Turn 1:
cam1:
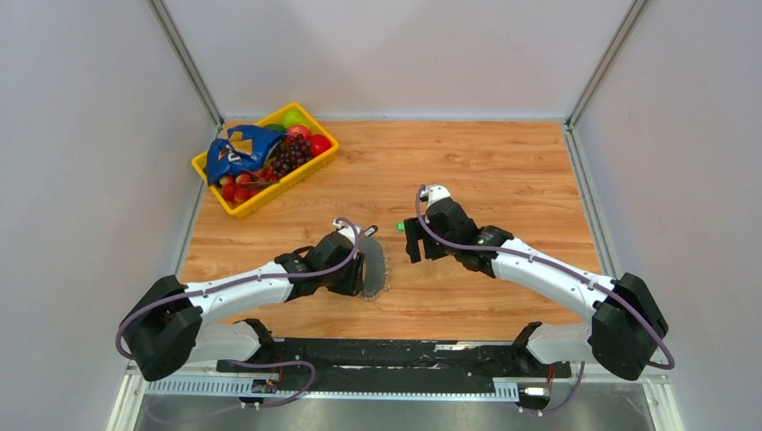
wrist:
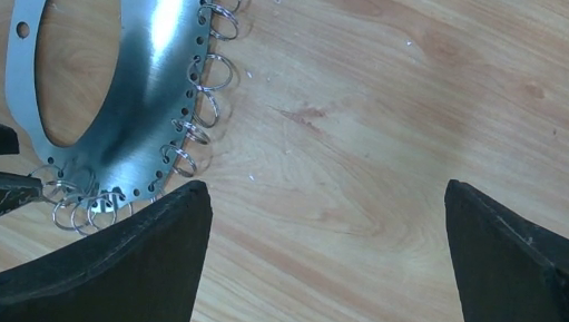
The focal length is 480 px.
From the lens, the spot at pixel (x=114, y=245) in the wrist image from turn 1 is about 4 inches away.
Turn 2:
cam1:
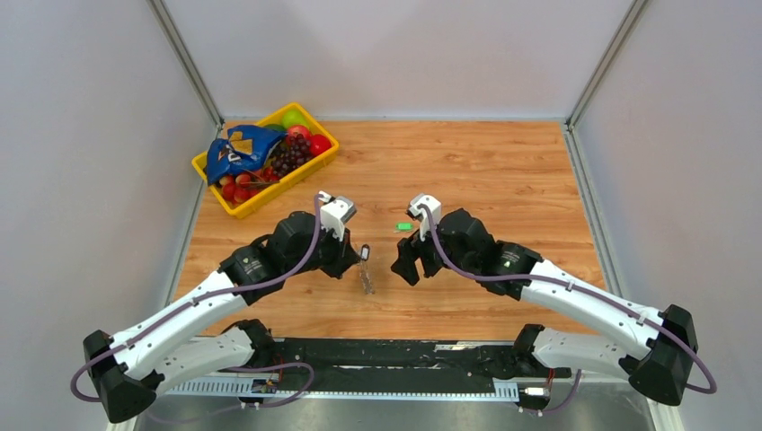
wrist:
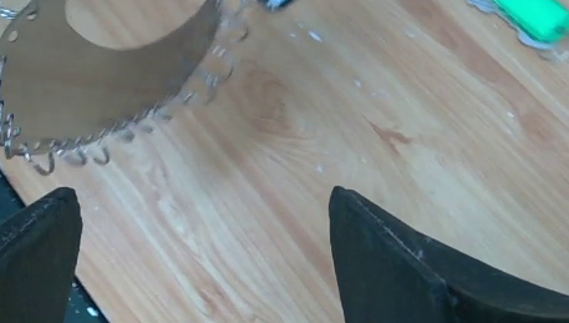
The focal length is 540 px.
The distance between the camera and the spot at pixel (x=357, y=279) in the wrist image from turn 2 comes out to 5 inches.
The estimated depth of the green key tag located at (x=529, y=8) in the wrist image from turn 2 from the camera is 12 inches.
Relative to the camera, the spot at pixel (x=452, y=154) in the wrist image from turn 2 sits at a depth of 12 inches.
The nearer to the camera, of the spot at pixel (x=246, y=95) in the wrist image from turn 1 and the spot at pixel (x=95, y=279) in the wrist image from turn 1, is the spot at pixel (x=95, y=279) in the wrist image from turn 1.
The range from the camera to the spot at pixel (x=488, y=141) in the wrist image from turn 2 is 12 inches.
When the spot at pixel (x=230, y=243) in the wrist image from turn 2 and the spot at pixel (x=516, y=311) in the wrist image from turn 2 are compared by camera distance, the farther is the spot at pixel (x=230, y=243) in the wrist image from turn 2.
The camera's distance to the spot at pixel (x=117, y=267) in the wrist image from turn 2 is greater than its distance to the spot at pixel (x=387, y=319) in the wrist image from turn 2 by 9 inches.
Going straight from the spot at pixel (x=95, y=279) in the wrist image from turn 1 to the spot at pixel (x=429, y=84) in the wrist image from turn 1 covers 7 inches.
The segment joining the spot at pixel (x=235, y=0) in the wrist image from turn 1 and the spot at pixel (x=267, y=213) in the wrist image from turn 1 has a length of 4 inches.
